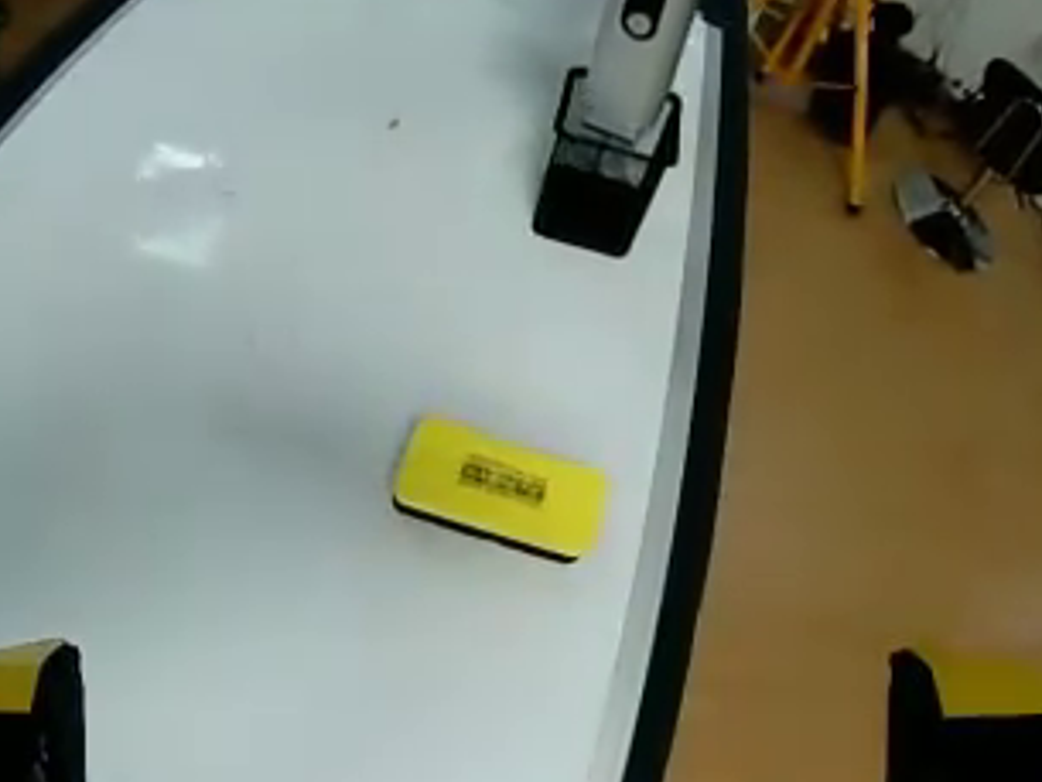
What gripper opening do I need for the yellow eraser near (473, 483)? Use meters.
Somewhere near 0.054 m.
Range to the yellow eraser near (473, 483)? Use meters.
Depth: 0.376 m.
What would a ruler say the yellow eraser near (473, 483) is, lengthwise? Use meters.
Around 0.111 m, longest side.
